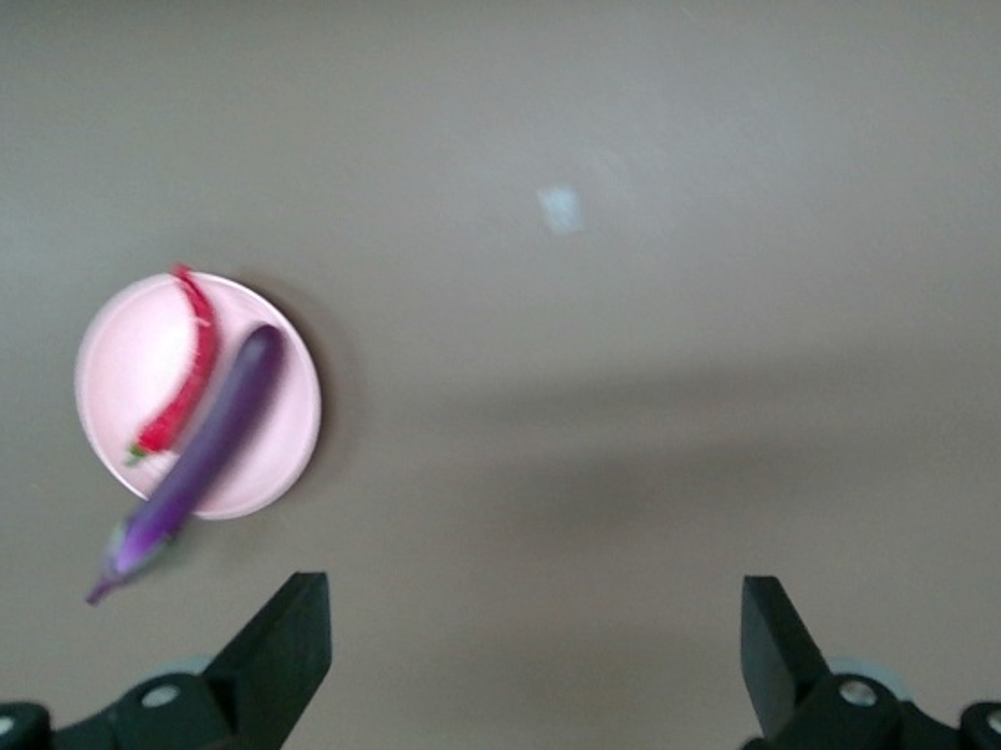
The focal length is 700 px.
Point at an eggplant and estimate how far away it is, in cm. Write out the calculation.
Position in the image: (137, 541)
Edge pixels: (109, 590), (282, 335)
Size in the image = √((282 − 109)² + (590 − 335)²) = 308 px
Physical size ≈ 24.4 cm
Distance from the camera = focal length × physical size ÷ size in the image = 700 × 24.4 ÷ 308 = 55.5 cm
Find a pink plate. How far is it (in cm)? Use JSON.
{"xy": [134, 357], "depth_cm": 57.4}
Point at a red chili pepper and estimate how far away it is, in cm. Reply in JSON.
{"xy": [157, 435], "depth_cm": 55.7}
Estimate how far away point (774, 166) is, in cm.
52.9
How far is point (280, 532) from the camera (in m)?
0.590
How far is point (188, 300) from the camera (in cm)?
55.2
